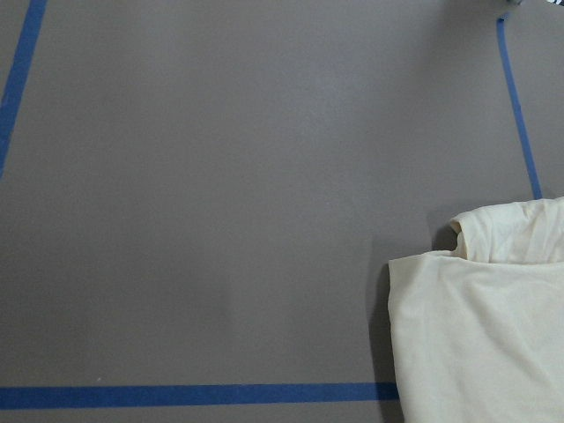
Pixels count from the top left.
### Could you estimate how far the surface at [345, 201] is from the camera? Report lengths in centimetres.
around 28.8cm

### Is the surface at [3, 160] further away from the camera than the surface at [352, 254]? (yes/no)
no

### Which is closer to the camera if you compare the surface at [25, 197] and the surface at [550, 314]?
the surface at [25, 197]

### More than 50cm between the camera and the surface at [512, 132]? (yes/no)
no

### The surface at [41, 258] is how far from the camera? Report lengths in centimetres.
around 21.7cm

